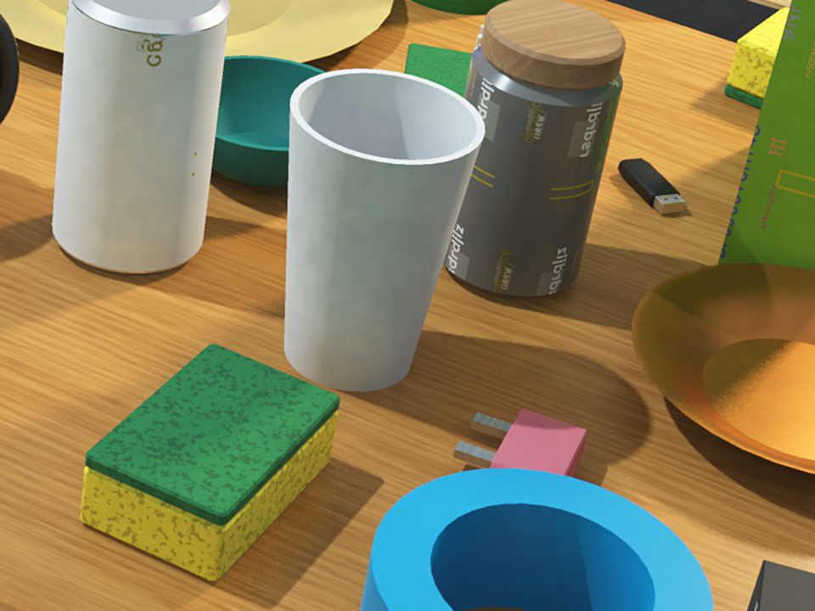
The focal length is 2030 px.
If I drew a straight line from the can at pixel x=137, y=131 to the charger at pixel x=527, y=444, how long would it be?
roughly 20.5 cm
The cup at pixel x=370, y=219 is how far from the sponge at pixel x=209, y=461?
roughly 11.7 cm
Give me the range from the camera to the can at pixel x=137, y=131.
roughly 83.0 cm
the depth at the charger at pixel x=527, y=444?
roughly 78.9 cm
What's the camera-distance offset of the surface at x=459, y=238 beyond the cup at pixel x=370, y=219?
roughly 12.3 cm
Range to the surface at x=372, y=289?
roughly 79.4 cm
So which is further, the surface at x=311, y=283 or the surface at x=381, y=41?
the surface at x=381, y=41
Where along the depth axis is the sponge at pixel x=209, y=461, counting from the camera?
roughly 72.2 cm
